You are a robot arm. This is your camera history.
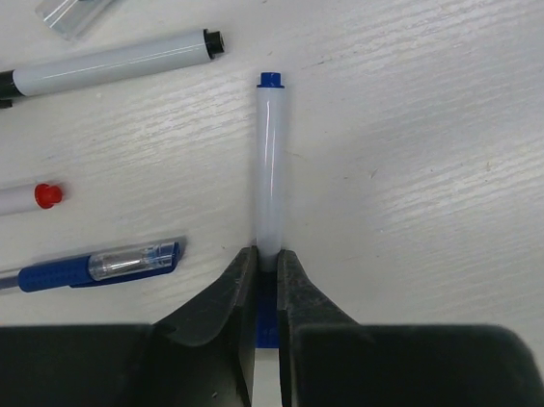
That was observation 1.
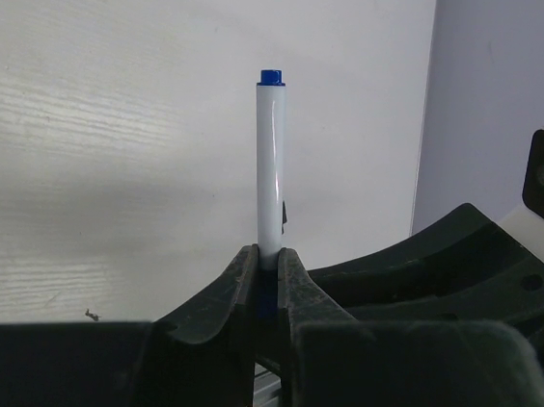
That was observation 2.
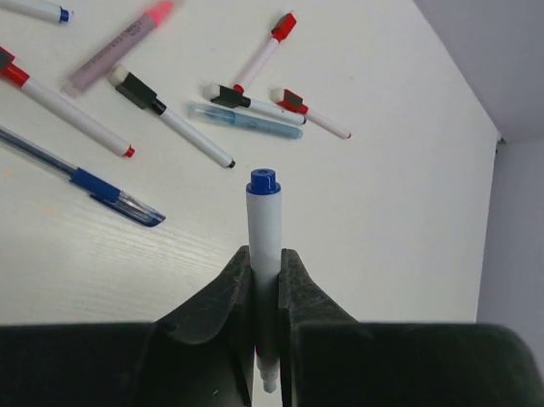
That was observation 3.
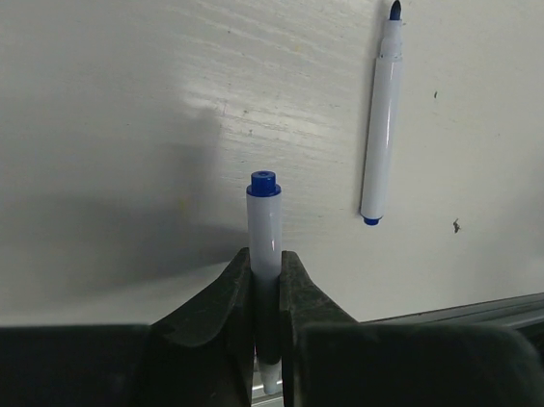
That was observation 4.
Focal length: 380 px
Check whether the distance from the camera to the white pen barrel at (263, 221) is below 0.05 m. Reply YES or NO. NO.
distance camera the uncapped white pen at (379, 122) Roughly 0.141 m.
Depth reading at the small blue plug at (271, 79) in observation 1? Roughly 0.130 m.
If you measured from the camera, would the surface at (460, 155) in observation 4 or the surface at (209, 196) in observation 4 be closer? The surface at (209, 196) in observation 4.
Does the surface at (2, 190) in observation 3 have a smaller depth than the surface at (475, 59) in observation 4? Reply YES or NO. NO.
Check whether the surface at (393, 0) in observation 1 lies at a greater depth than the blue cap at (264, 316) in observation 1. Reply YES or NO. NO.
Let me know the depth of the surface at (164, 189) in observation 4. Roughly 0.122 m.
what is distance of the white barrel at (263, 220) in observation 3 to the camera Roughly 0.107 m.
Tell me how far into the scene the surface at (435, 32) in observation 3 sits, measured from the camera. Roughly 0.576 m.
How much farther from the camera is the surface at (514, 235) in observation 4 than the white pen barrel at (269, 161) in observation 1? 0.113 m.
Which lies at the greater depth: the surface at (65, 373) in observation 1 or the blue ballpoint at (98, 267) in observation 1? The blue ballpoint at (98, 267) in observation 1.
